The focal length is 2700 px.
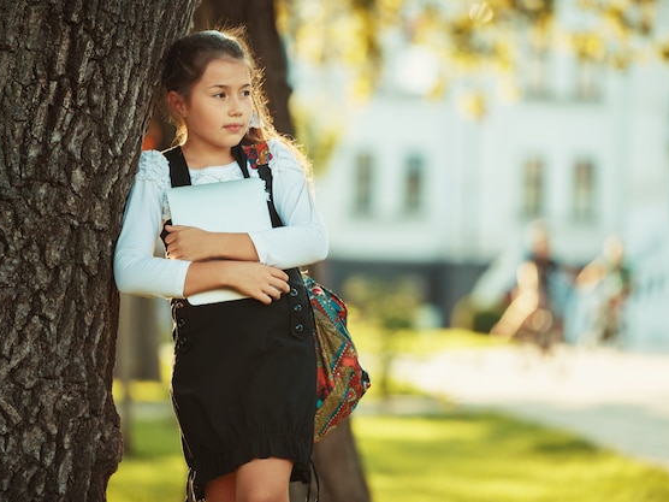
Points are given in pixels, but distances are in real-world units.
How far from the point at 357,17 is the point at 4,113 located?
1790 cm

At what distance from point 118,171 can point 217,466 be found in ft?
2.76

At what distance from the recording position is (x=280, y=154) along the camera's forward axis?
7.69 m

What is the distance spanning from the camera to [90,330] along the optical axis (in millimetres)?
7271

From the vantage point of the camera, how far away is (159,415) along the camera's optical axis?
2553cm

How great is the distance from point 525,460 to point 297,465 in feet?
42.1

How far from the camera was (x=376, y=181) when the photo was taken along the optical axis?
75.9 metres

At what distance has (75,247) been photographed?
7.18 meters

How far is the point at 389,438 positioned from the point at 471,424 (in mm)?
2095

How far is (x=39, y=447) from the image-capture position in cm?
711

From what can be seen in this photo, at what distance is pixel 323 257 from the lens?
24.7ft

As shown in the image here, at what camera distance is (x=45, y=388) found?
280 inches

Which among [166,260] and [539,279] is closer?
[166,260]

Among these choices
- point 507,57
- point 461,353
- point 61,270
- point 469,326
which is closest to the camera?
point 61,270

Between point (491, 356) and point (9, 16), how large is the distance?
3708 centimetres

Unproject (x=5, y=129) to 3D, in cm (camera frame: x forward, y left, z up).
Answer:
(701, 85, 32)

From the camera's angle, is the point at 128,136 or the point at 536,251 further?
the point at 536,251

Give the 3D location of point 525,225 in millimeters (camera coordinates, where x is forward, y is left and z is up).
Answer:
(75152, -5307, 703)

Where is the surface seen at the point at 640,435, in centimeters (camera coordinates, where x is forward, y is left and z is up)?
(2234, -253, -152)

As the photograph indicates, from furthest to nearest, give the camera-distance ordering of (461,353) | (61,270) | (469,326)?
1. (469,326)
2. (461,353)
3. (61,270)

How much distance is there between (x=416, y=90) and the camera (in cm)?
7526

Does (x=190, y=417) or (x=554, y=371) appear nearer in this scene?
(x=190, y=417)

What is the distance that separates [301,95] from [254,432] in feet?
173
